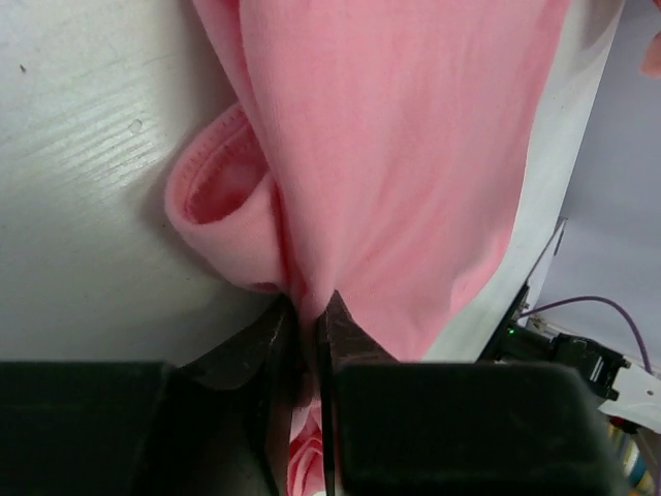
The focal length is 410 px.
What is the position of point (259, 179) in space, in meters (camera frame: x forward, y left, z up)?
(0.100, 0.015, 0.018)

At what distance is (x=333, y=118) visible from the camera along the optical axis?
103mm

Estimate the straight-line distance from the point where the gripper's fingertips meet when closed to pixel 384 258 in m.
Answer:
0.035

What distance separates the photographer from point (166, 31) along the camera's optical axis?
0.268ft

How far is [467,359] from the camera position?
48.9cm

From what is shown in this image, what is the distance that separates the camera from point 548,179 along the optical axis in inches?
18.80

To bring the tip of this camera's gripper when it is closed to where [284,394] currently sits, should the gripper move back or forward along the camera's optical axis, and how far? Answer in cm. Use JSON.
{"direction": "back", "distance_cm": 3.2}

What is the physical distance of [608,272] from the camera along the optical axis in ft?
2.469

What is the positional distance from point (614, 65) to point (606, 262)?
357 mm

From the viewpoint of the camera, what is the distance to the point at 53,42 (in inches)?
2.69

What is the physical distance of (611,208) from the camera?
26.75 inches

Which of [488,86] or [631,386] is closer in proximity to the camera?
[488,86]

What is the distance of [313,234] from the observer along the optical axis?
0.106 meters

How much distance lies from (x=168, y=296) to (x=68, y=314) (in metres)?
0.024

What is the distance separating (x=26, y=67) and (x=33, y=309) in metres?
0.046

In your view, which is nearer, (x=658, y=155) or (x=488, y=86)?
(x=488, y=86)

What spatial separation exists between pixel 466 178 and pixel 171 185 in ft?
0.509

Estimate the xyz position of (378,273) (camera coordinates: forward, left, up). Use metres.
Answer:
(0.161, -0.022, -0.008)

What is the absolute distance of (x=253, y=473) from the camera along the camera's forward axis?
0.248 feet

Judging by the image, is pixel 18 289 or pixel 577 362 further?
pixel 577 362

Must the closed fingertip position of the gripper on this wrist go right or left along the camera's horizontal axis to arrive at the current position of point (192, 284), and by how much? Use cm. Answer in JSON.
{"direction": "left", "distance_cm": 3.1}

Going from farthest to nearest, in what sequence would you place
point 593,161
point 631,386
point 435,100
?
point 593,161 > point 631,386 > point 435,100

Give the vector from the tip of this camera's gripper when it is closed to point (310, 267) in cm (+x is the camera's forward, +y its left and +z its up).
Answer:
(-4.0, -0.2, 1.3)

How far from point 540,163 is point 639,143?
317 mm

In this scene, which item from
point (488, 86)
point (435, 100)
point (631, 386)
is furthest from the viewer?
point (631, 386)

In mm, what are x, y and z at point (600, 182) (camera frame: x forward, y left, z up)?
(664, -460, 115)

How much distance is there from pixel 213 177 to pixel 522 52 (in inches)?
7.43
